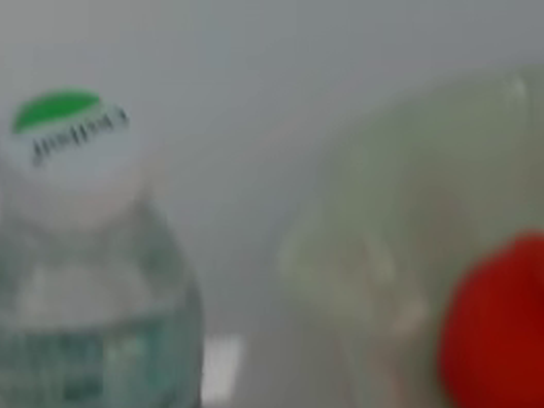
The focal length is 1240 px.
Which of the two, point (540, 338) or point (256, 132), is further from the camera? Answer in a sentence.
Point (256, 132) is deeper.
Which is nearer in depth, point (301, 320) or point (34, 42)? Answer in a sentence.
Point (301, 320) is nearer the lens.
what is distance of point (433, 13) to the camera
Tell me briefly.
Maybe 59.9 centimetres.
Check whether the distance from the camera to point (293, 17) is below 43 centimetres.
no
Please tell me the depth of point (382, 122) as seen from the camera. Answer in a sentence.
It's roughly 47.0 centimetres from the lens.
